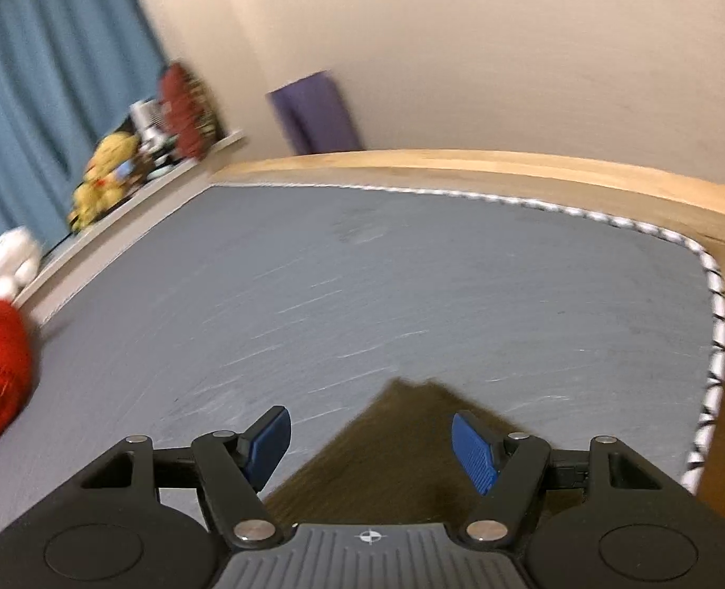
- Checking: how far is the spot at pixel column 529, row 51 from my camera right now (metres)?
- I'd estimate 0.720 m.
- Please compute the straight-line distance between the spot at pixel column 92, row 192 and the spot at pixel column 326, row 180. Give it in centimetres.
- 115.5 cm or so.
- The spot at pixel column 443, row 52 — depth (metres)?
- Roughly 0.883 m.
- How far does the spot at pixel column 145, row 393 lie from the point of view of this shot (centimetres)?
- About 50.4 cm from the camera.
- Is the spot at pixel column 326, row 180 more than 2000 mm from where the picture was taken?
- no
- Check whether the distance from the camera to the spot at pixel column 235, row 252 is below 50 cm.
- no
